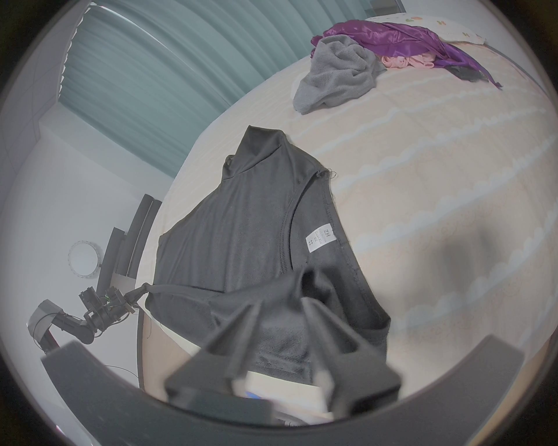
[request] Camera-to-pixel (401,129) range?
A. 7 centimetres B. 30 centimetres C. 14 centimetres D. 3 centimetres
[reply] C
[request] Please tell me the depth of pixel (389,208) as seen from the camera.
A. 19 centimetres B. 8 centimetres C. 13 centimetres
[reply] C
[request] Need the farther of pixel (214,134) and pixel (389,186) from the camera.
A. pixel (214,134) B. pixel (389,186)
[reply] A
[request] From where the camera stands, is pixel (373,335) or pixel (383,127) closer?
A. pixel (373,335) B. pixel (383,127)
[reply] A
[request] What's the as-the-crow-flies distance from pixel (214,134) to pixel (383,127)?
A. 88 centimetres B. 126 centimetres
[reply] A
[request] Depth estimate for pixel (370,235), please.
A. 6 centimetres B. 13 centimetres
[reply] B
